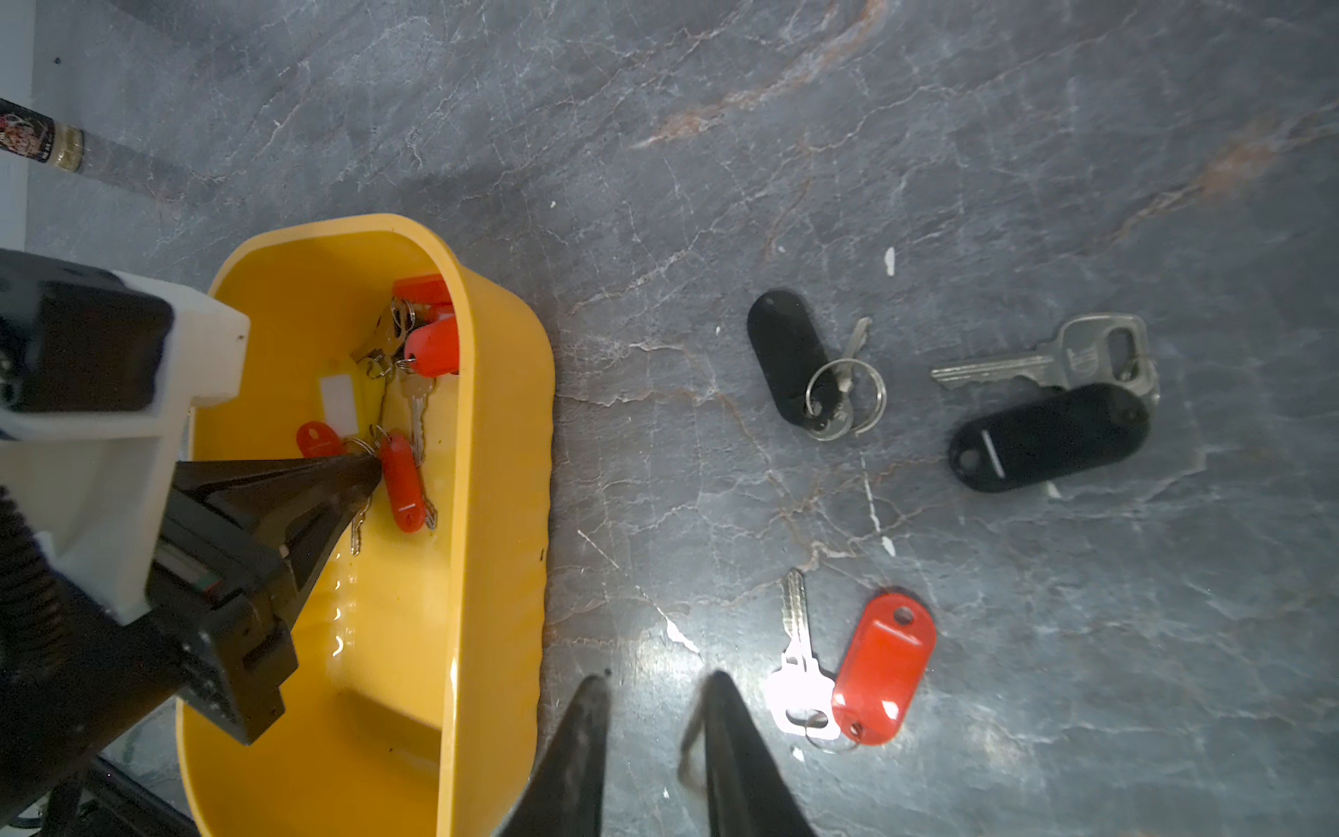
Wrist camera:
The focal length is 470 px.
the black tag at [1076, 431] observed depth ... 13.6 centimetres
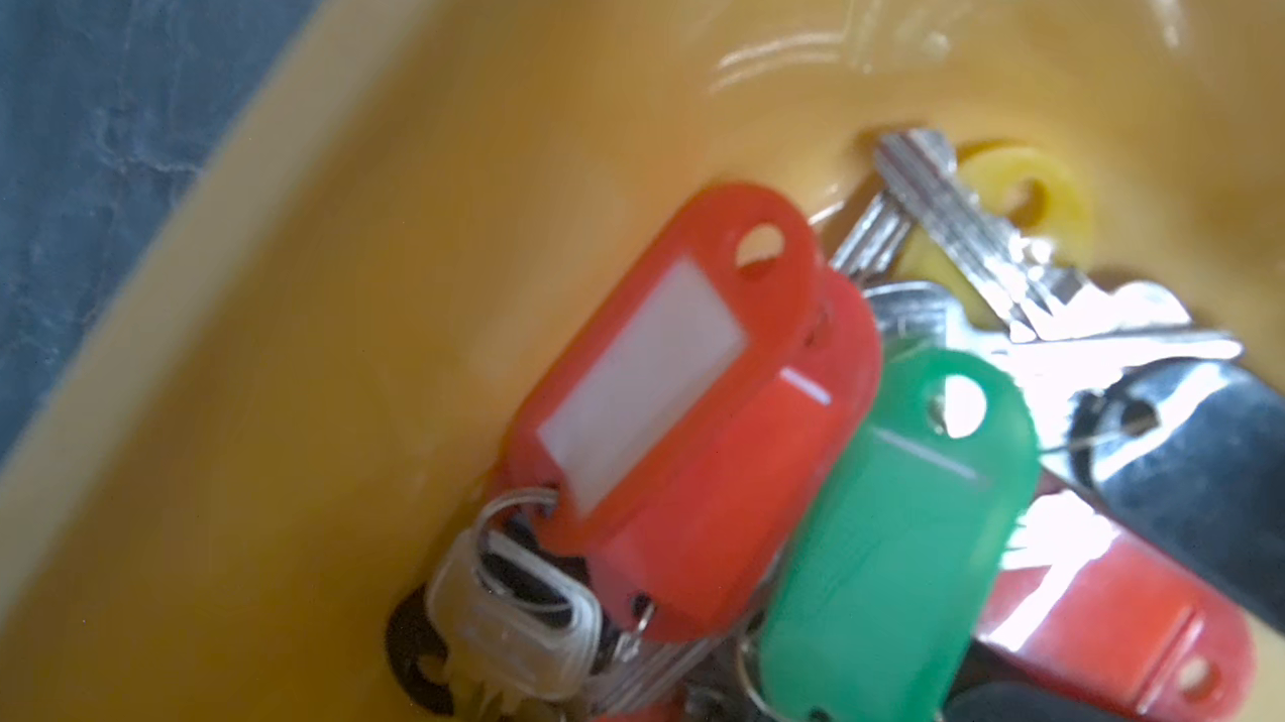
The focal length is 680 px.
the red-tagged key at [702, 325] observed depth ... 7.9 centimetres
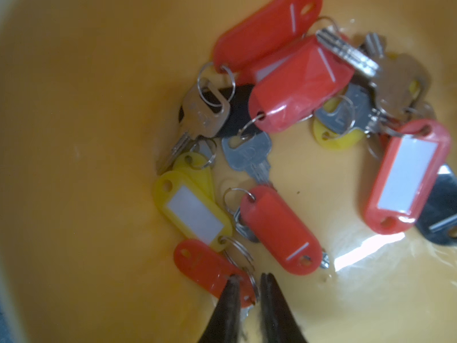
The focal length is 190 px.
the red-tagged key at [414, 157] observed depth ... 7.9 centimetres
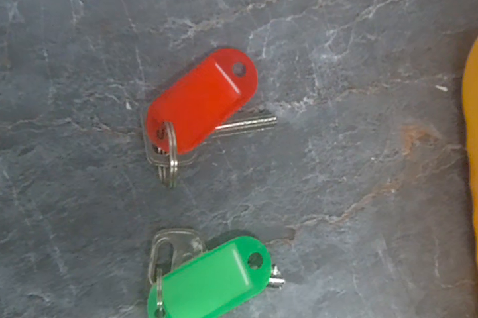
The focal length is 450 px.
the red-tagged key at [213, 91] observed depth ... 17.2 centimetres
